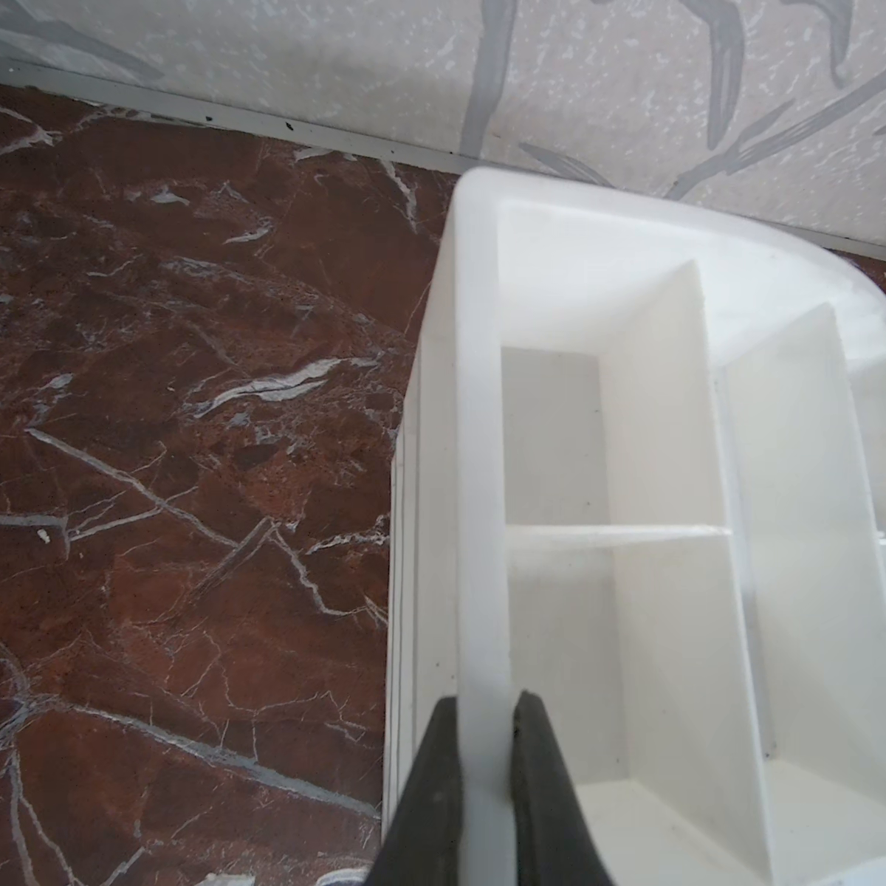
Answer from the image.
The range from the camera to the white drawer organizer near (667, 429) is 0.13m.
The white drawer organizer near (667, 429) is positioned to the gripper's right.
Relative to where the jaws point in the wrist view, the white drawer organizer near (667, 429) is 0.03m up.
